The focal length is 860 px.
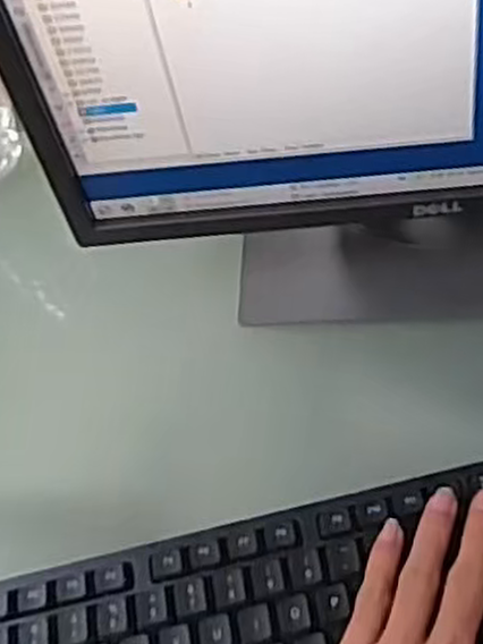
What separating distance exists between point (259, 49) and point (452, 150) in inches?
4.64

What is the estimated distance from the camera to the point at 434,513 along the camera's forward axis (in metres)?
0.423

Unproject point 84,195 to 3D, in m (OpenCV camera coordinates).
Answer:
(-0.083, -0.069, 0.472)

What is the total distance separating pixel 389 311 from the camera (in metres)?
0.534

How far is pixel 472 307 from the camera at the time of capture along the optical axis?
20.44 inches

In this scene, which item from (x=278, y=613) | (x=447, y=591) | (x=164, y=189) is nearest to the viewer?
(x=447, y=591)

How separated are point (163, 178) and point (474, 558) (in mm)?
247

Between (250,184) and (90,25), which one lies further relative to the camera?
(250,184)

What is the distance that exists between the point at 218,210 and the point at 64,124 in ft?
0.312

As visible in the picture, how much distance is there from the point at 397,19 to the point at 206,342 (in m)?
0.309

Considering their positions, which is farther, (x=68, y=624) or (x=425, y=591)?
(x=68, y=624)

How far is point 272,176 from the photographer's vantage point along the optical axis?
0.459m

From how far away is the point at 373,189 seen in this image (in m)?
0.460

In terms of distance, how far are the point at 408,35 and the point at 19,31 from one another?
6.92 inches

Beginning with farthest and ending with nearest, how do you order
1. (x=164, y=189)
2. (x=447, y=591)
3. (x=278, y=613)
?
1. (x=164, y=189)
2. (x=278, y=613)
3. (x=447, y=591)

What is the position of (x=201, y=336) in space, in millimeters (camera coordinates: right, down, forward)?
(-28, 9, 634)

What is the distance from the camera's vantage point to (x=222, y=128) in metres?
0.435

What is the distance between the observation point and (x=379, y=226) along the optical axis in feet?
1.870

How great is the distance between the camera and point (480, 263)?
536mm

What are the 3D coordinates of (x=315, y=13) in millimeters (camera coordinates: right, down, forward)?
(33, -140, 380)

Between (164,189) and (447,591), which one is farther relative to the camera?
(164,189)

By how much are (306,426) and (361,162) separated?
0.734 feet

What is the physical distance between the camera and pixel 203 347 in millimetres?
634
